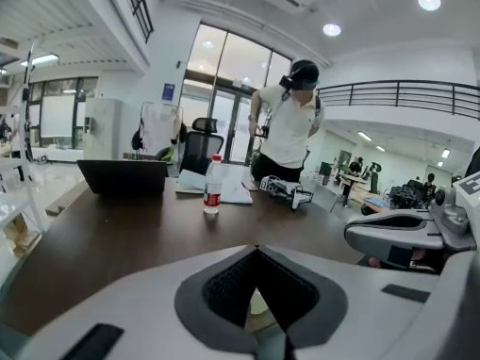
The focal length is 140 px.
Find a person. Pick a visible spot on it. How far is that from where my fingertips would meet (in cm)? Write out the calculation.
Where the fingertips would meet: pixel (265, 240), depth ≈ 11.0 cm
Person: pixel (286, 126), depth ≈ 95.8 cm
Ahead = object depth - fingertip depth = 95.8 - 11.0 = 84.8 cm
Right of the fingertips ≈ 20.7 cm
Down from the fingertips ≈ -39.5 cm
Total distance = √(ahead² + right² + down²) = √(84.8² + 20.7² + (-39.5)²) = 95.8 cm
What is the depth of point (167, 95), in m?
2.963
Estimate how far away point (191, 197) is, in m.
0.607
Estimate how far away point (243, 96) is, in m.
4.137
